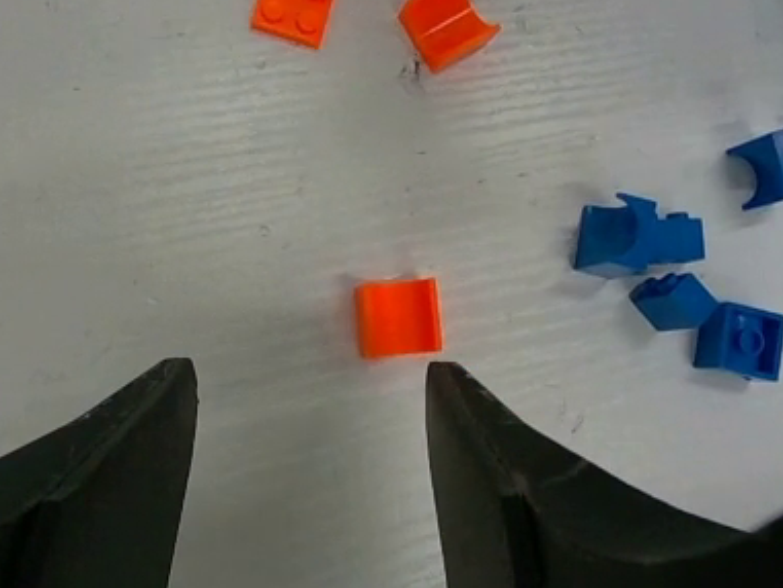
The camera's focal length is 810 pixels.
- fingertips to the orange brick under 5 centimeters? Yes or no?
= yes
